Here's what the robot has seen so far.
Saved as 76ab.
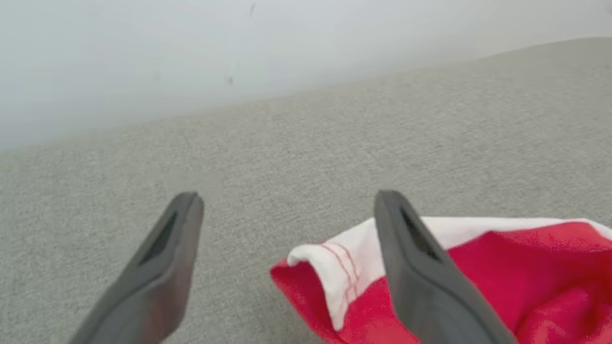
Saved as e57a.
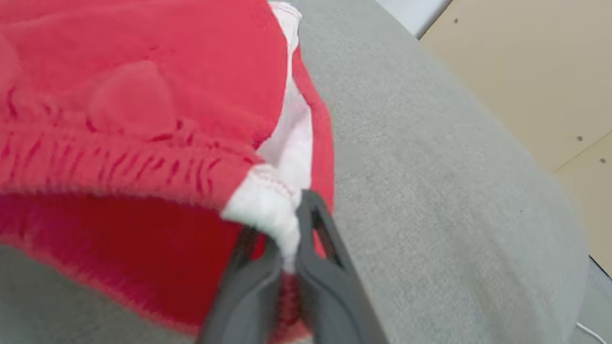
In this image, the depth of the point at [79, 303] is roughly 13.7 centimetres.
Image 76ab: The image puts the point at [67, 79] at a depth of 43.0 centimetres.
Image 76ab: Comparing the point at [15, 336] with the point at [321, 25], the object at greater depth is the point at [321, 25].
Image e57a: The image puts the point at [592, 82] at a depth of 113.5 centimetres.
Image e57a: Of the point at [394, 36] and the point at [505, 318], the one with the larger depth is the point at [394, 36].
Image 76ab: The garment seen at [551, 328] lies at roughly 16.9 centimetres from the camera.
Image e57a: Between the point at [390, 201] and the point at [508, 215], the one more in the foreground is the point at [390, 201].
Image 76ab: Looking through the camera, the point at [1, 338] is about 17.5 centimetres away.
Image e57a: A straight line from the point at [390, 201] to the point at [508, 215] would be 15.6 centimetres long.
